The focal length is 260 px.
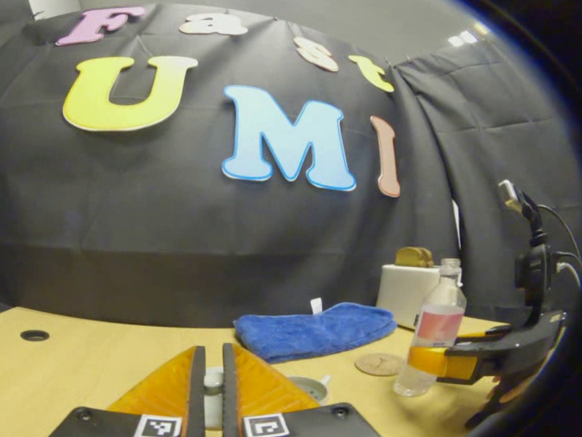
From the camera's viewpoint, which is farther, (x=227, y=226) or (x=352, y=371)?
(x=227, y=226)

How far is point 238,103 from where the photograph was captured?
616 mm

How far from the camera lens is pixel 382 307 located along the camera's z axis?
65.2cm

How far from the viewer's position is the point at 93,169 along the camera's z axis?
1.360 ft

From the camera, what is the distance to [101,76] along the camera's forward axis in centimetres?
44.2

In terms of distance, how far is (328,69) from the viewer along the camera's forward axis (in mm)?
834

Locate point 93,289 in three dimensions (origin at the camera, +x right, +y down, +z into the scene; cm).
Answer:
(-39.9, 16.8, 38.4)

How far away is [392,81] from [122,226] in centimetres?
134.7

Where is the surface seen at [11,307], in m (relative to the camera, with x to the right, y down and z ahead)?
(-0.622, 0.233, 0.269)

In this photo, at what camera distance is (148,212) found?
0.465 metres

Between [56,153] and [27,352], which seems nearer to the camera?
[27,352]

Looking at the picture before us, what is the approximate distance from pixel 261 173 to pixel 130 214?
1.069ft

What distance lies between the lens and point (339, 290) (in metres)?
0.660

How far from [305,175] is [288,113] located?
220mm

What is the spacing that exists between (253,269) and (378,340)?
1.138 ft

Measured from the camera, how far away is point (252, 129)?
24.35 inches

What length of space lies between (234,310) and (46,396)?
17.30 inches

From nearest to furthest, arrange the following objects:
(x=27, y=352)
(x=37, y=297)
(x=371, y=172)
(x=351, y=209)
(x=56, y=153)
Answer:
(x=27, y=352), (x=37, y=297), (x=56, y=153), (x=351, y=209), (x=371, y=172)

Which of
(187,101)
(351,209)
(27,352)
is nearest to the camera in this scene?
(27,352)

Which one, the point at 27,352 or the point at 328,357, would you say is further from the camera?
the point at 328,357

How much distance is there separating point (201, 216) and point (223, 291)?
0.197 meters

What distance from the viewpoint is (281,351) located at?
14.20 inches

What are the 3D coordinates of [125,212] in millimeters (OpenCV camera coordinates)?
(-338, -21, 440)
